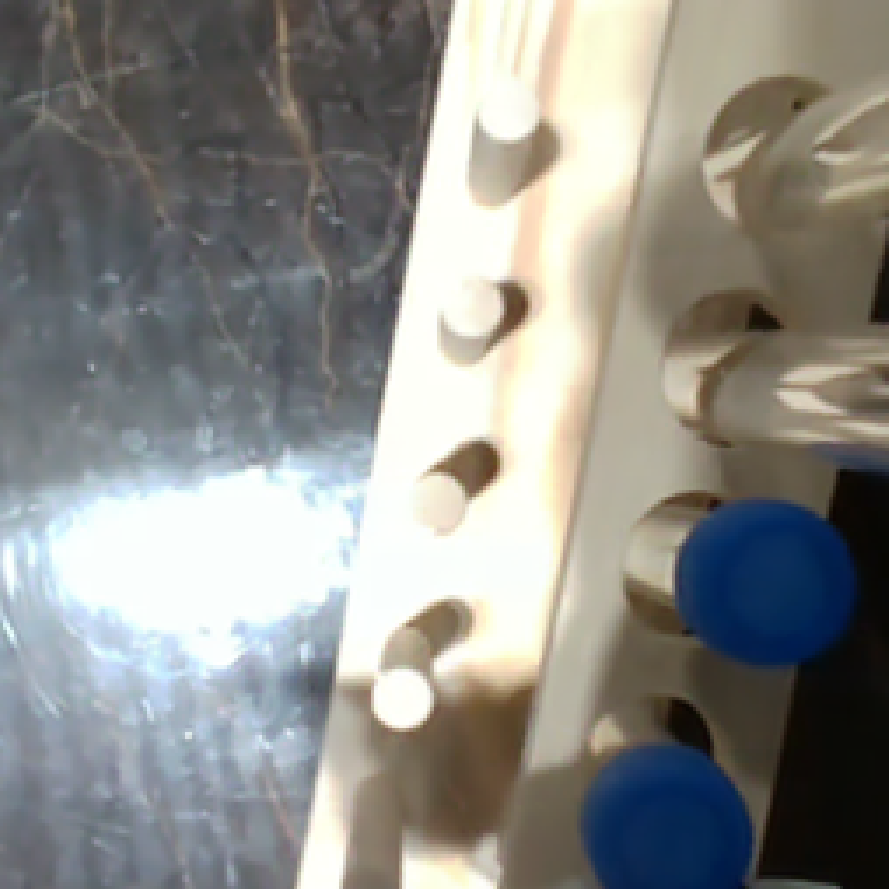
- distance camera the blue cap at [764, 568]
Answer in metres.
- About 0.194 meters.
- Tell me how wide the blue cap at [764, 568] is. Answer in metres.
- About 0.021 meters.
